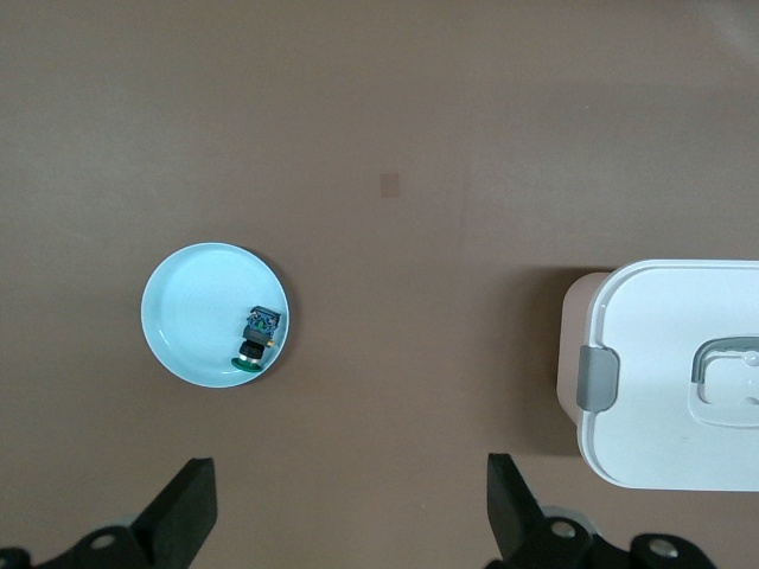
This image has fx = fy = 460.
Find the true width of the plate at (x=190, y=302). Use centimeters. 18.3
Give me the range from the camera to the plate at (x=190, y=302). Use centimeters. 58.4
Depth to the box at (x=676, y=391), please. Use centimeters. 45.6
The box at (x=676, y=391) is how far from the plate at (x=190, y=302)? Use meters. 0.561
